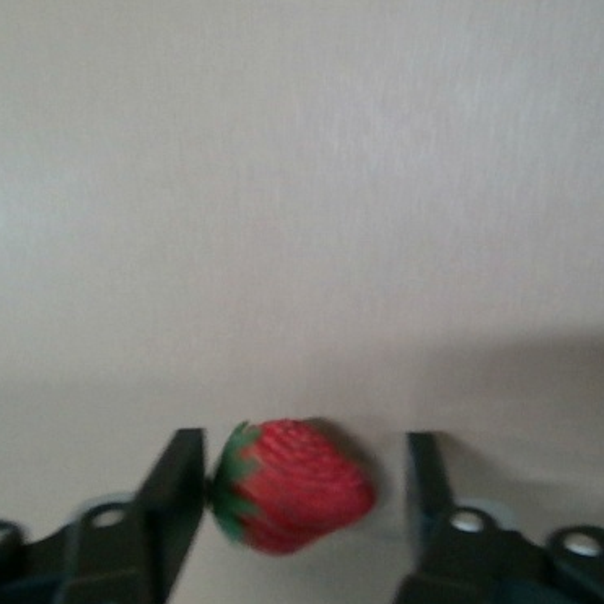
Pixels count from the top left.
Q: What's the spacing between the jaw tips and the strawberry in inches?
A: Around 0.6 in
